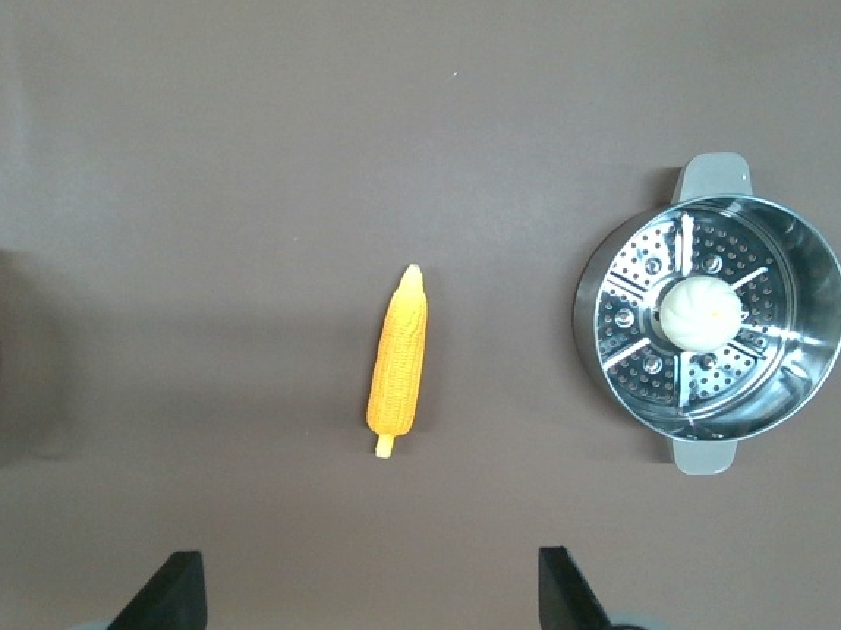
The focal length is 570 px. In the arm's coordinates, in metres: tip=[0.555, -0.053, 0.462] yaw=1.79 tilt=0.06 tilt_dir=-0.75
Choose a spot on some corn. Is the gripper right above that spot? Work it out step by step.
Corn: pixel (399, 364)
Spot straight below the gripper: (415, 349)
Gap right in the picture ≈ -0.016 m
Gap up in the picture ≈ -0.014 m
Picture right, in the arm's axes = (cos(yaw), sin(yaw)) = (cos(1.79), sin(1.79)) = (-0.217, 0.976)
Picture up, in the arm's axes = (-sin(yaw), cos(yaw)) = (-0.976, -0.217)
Move = gap right × picture right + gap up × picture up = -0.016 × (-0.217, 0.976) + (-0.014) × (-0.976, -0.217) = (0.017, -0.013) m
Target = tip + move = (0.555, -0.053) + (0.017, -0.013) = (0.572, -0.066) m
Distance to move = √(0.017² + (-0.013)²) = 0.021 m
Lined up (within 0.02 m)? 0.021 ≥ 0.02, so no
